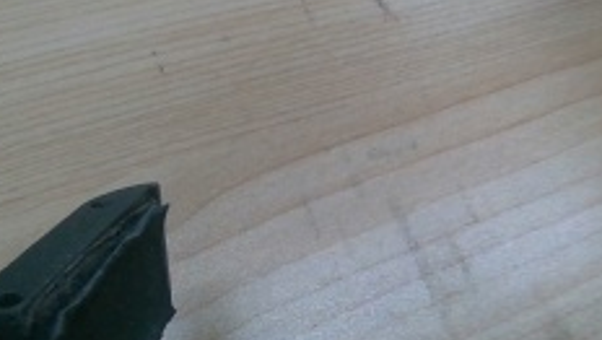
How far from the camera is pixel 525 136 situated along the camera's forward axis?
0.449 feet

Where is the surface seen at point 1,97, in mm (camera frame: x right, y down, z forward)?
(-74, -18, 145)

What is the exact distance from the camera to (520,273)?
0.395 feet

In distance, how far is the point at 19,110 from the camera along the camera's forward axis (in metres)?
0.14

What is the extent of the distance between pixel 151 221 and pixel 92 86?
74 mm

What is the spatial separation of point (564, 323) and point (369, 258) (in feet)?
0.14

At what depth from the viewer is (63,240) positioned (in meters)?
0.07

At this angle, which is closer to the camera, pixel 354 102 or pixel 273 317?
pixel 273 317

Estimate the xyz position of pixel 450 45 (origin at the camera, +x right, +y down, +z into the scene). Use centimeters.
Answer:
(4.1, -3.4, 15.1)

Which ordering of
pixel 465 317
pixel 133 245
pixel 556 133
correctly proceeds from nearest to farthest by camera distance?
pixel 133 245, pixel 465 317, pixel 556 133

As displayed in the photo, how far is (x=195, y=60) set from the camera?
5.89 inches

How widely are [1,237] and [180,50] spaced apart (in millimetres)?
62

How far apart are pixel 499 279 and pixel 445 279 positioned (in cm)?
1.2

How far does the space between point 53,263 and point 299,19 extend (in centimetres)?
10.6

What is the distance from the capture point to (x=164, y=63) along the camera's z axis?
0.490 feet

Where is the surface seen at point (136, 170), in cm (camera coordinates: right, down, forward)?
(-3.8, 0.0, 13.5)

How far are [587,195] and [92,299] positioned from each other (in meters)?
0.11

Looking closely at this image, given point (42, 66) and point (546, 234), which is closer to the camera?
point (546, 234)

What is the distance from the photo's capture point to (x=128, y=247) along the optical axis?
0.258 feet

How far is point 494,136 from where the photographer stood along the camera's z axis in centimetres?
13.7

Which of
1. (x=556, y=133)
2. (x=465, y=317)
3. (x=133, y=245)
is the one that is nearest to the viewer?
(x=133, y=245)

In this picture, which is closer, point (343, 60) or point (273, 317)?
point (273, 317)

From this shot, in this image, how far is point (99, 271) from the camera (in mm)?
73
